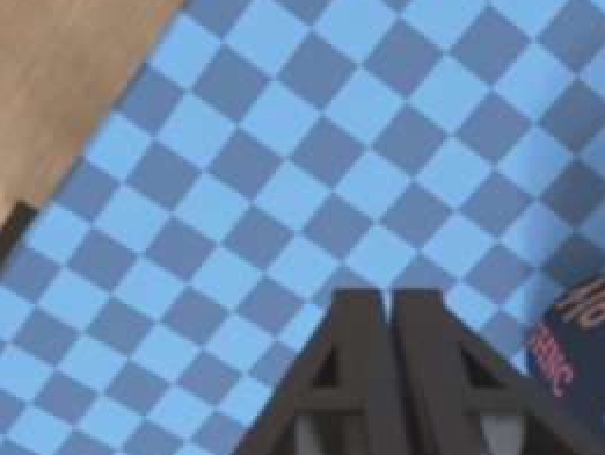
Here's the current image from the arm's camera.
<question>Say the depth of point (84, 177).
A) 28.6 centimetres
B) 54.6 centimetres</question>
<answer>A</answer>
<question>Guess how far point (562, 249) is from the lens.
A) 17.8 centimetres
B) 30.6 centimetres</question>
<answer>B</answer>
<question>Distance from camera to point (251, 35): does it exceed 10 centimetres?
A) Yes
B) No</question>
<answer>A</answer>
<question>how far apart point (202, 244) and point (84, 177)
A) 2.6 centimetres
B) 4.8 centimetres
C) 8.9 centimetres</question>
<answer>B</answer>
